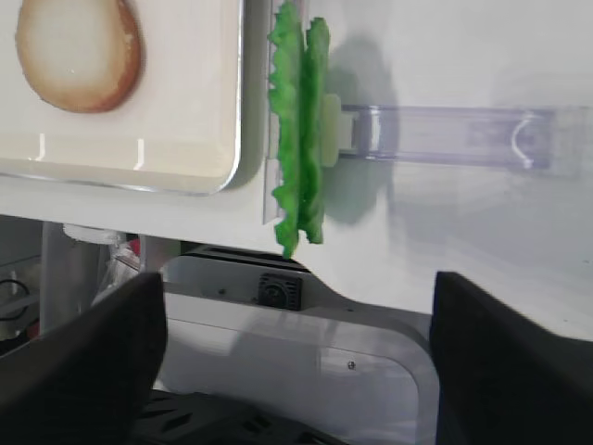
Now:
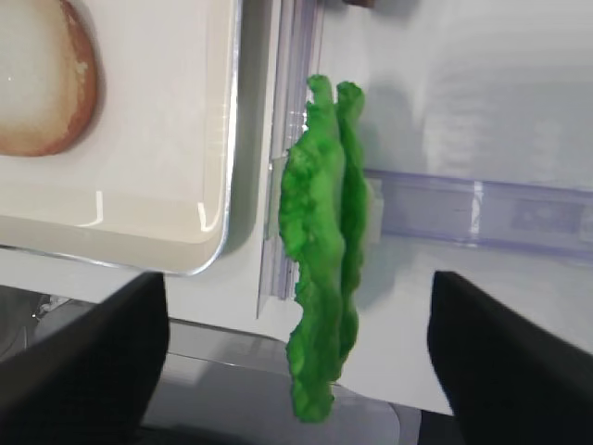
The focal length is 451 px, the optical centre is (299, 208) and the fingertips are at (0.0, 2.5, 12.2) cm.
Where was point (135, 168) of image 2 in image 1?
[169, 118]
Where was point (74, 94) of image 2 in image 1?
[123, 58]
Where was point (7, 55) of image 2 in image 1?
[74, 32]
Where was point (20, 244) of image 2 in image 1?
[83, 179]
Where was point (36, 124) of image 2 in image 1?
[94, 84]
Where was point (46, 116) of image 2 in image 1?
[102, 77]
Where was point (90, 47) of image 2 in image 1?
[134, 23]
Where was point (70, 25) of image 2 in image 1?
[120, 6]
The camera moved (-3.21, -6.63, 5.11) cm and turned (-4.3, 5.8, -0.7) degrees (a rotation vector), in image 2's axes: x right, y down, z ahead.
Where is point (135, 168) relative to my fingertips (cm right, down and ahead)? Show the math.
Same point in image 1: (169, 118)
Lens distortion: small
With the camera's turn undone = (169, 118) rotated by (4.3, -5.8, 0.7) degrees = (116, 76)
Shift in y = 76 − 168 = -92 px
Pixels from centre = 76 − 208 = -132 px
Depth = (focal length × move down − pixels from centre × move ahead) / shift = (451 × (-6.63) − (-132) × 5.11) / (-92) = (-2990.13 − (-674.52)) / (-92) = -2315.61 / (-92) = 25.2 cm
Right of the camera = (x − centre x) × depth / focal length = (135 − 299) × 25.2 / 451 = -9.2 cm
Down from the camera = (y − centre y) × depth / focal length = (168 − 208) × 25.2 / 451 = -2.2 cm
From the fingertips = (right, down, depth) − fingertips = (-9.2, -2.2, 25.2) − (0.0, 2.5, 12.2) = (-9.2, -4.7, 13.0) cm
Between the fingers? no
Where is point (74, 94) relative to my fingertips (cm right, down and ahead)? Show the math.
Same point in image 1: (123, 58)
Lens distortion: small
With the camera's turn undone = (123, 58) rotated by (4.3, -5.8, 0.7) degrees = (64, 9)
Shift in y = 9 − 94 = -85 px
Pixels from centre = 9 − 208 = -199 px
Depth = (focal length × move down − pixels from centre × move ahead) / shift = (451 × (-6.63) − (-199) × 5.11) / (-85) = (-2990.13 − (-1016.89)) / (-85) = -1973.24 / (-85) = 23.2 cm
Right of the camera ≈ -11.4 cm
Down from the camera ≈ -5.8 cm
From the fingertips = (right, down, depth) − fingertips = (-11.4, -5.8, 23.2) − (0.0, 2.5, 12.2) = (-11.4, -8.3, 11.0) cm
Between the fingers? no
